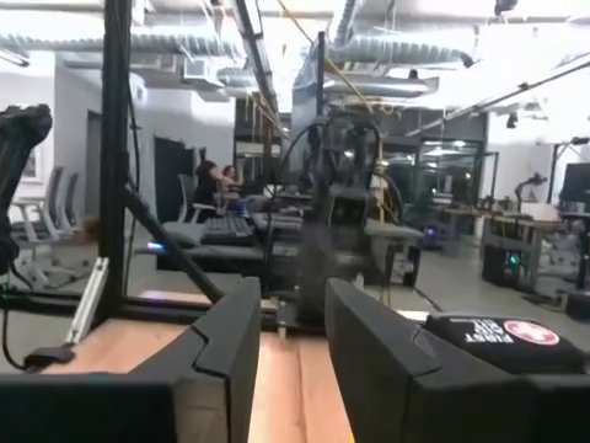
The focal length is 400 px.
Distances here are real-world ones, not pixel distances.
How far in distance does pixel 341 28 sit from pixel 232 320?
4489 millimetres

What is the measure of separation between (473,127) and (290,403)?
5.31 metres

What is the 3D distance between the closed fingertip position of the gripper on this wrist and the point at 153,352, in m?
0.53

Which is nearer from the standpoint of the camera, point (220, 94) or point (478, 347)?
point (478, 347)

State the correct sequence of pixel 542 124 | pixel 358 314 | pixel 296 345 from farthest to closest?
pixel 542 124 > pixel 296 345 > pixel 358 314

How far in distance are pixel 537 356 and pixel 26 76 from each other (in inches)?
204.10

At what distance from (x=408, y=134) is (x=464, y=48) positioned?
1096mm

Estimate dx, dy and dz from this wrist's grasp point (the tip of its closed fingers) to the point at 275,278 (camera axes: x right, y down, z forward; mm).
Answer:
(-52, 124, 893)

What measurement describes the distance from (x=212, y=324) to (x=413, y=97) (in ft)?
17.92

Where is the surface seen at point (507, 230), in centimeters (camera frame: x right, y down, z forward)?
(225.1, 9.9, 445.1)

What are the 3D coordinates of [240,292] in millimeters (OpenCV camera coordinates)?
(-13, 16, 92)

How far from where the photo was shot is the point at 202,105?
15.621 ft

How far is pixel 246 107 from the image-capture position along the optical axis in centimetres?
481.1

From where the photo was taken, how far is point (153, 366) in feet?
0.20

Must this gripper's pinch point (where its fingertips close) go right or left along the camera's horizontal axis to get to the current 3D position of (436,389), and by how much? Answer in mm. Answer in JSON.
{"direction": "right", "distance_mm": 18}

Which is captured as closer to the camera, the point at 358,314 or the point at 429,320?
the point at 358,314

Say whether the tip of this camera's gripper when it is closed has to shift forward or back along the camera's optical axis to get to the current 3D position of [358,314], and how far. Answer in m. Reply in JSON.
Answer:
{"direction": "back", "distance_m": 0.027}

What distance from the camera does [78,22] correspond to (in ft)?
13.17

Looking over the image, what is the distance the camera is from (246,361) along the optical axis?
0.08m

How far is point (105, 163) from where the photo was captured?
0.65 m

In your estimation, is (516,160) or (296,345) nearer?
(296,345)

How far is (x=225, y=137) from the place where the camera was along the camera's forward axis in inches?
189.33

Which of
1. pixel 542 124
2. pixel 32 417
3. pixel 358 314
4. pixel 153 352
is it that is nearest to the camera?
pixel 32 417

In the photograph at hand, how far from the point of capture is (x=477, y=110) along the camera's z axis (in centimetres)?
508.5

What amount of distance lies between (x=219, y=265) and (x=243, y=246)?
0.10 m

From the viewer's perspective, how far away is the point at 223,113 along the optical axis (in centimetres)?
479.5

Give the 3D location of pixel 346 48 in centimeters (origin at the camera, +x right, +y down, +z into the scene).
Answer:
(55.0, -190.6, 446.5)
